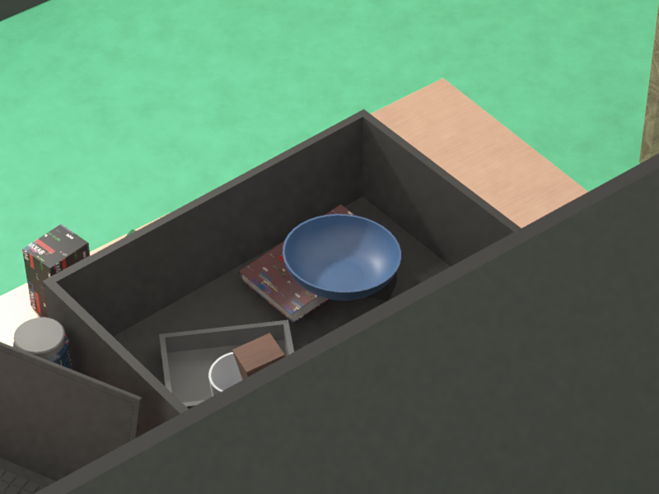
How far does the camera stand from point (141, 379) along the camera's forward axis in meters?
2.828

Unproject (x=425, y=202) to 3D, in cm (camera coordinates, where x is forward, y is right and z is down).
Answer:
(318.7, 14.8, -6.8)

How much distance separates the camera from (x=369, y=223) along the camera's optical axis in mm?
3133

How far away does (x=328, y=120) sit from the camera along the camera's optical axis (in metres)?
4.559

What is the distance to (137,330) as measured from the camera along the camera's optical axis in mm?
3119

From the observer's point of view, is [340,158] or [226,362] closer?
[226,362]

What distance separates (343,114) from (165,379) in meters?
1.674

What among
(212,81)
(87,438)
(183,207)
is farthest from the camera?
(212,81)

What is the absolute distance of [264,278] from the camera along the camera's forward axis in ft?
10.316

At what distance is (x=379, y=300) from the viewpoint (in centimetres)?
316.0

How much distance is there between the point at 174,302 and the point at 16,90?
1.615 metres

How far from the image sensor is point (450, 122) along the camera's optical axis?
3.472 meters

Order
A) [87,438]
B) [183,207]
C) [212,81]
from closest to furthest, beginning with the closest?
1. [87,438]
2. [183,207]
3. [212,81]

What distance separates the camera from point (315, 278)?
10.157ft

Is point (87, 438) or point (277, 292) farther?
point (277, 292)

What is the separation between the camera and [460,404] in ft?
8.321

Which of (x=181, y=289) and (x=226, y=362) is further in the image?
(x=181, y=289)

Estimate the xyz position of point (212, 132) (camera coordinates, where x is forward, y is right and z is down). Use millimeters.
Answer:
(4532, -255, -249)

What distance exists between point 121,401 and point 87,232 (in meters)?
1.561

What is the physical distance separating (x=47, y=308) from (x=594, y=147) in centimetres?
181.0

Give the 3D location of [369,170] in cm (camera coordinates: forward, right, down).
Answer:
(327.8, 6.3, -12.2)

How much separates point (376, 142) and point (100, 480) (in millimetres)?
1168

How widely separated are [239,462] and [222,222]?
86.9 cm
